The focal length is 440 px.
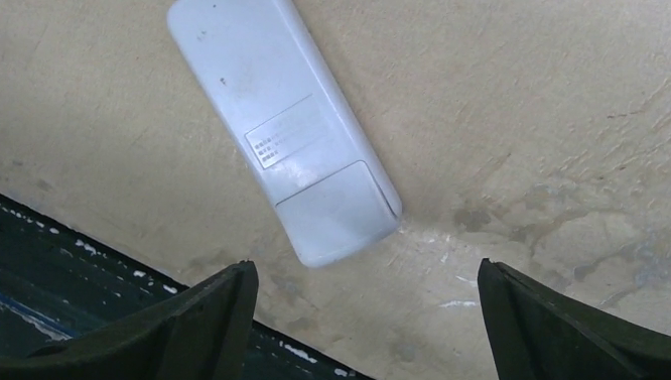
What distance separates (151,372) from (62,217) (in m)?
0.224

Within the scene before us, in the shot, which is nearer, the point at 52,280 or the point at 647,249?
the point at 647,249

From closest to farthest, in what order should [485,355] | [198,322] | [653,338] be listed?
[653,338], [198,322], [485,355]

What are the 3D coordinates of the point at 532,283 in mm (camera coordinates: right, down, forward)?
(53, 25, 114)

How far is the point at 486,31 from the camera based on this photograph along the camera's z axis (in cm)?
17.8

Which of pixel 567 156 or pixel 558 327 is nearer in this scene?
pixel 558 327

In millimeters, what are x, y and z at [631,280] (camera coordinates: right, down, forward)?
(133, 41, 184)

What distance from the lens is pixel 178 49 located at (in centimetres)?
20.2

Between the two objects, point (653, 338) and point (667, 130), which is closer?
point (653, 338)

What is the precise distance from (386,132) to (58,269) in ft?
0.702

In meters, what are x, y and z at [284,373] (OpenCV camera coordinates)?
(-0.028, 0.102, 0.246)

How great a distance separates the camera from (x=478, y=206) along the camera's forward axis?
0.196m

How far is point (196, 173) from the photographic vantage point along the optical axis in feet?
0.767

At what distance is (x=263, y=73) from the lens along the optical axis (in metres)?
0.191

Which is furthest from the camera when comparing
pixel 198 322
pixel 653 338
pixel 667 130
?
pixel 667 130

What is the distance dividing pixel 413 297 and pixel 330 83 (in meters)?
0.111

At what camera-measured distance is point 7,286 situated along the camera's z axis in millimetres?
285

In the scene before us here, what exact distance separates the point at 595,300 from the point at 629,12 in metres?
0.125

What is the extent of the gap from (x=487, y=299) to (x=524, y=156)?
0.078 m

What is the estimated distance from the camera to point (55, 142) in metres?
0.254

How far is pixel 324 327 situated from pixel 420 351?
52 mm

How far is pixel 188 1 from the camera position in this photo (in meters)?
0.193

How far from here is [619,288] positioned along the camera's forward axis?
0.187 metres
